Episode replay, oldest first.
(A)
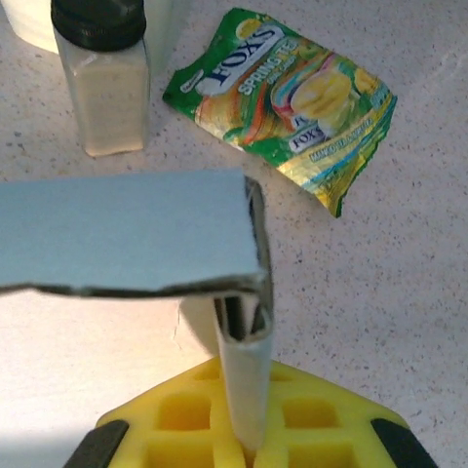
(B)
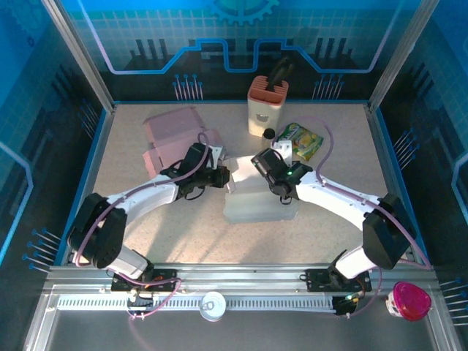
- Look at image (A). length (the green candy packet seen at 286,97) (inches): 6.2
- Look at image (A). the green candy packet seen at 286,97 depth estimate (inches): 10.7
